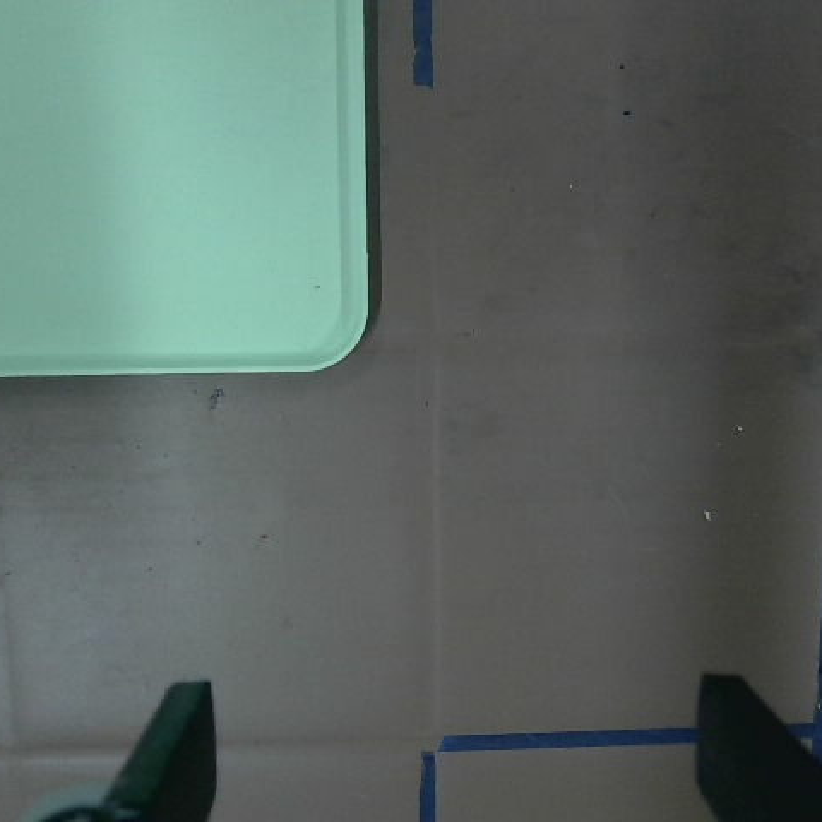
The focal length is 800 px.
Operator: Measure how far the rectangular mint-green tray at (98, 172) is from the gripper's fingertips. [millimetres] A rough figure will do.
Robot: 356 mm
